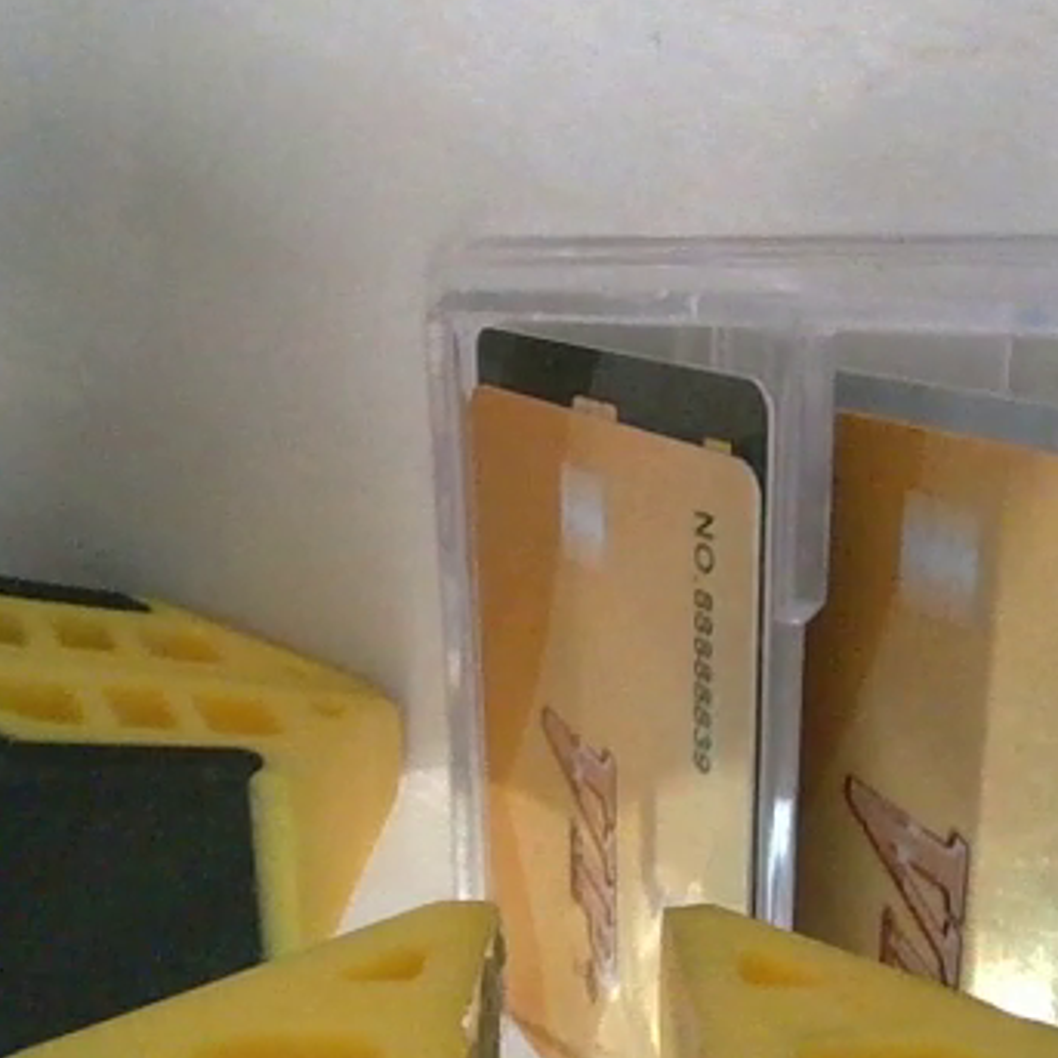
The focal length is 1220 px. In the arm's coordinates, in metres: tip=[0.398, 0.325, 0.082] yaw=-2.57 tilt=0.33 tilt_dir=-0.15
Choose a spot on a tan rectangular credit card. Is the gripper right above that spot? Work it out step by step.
Tan rectangular credit card: pixel (615, 532)
Spot straight below the gripper: (650, 799)
Offset right in the picture ~ -0.005 m
Offset up in the picture ~ 0.026 m
Picture right, in the arm's axes = (cos(yaw), sin(yaw)) = (cos(-2.57), sin(-2.57)) = (-0.841, -0.541)
Picture up, in the arm's axes = (-sin(yaw), cos(yaw)) = (0.541, -0.841)
Move = offset right * picture right + offset up * picture up = -0.005 * (-0.841, -0.541) + 0.026 * (0.541, -0.841) = (0.018, -0.019) m
New position = tip + move = (0.398, 0.325) + (0.018, -0.019) = (0.416, 0.306) m
Length of the move = sqrt(0.018**2 + (-0.019)**2) = 0.026 m
Lined up (within 0.02 m)? 0.026 >= 0.02, so no
